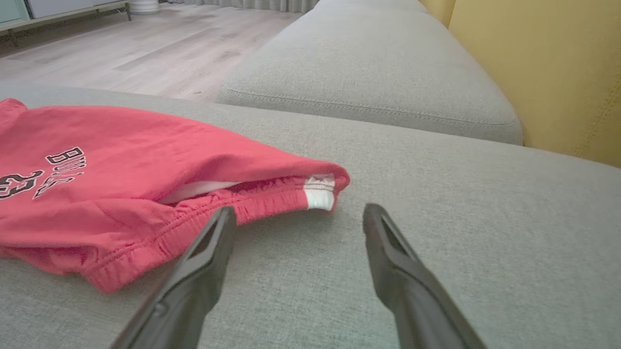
depth at pixel 103,111 (centimetres): 25.4
pixel 588,347 distance to camera (centimetres): 16.3
depth at pixel 47,61 (centimetres): 169.2
pixel 327,89 distance from lens (centimetres): 55.3
pixel 178,297 observed depth (centimetres): 7.1
distance from camera to pixel 350,71 (centimetres): 59.2
pixel 109,16 depth from viewpoint (centimetres): 282.6
